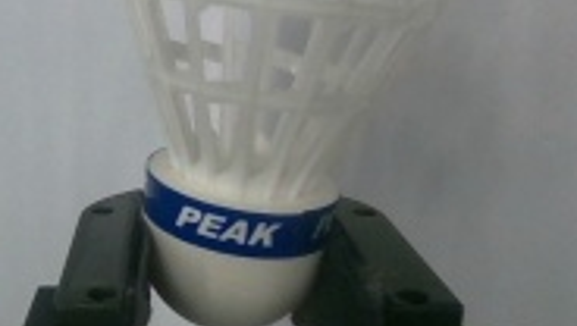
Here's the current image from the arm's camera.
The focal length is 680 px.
Given the white plastic shuttlecock seen at (249, 61) and the spot at pixel (522, 286), return the one farther from the camera. The spot at pixel (522, 286).
Given the spot at pixel (214, 101) and the spot at pixel (92, 76), return the one farther from the camera. The spot at pixel (92, 76).
Given the spot at pixel (566, 48) and the spot at pixel (258, 136), return the one farther from the camera. The spot at pixel (566, 48).
Can you tell how far the spot at pixel (261, 277) is from the camera? Approx. 7.2 cm.
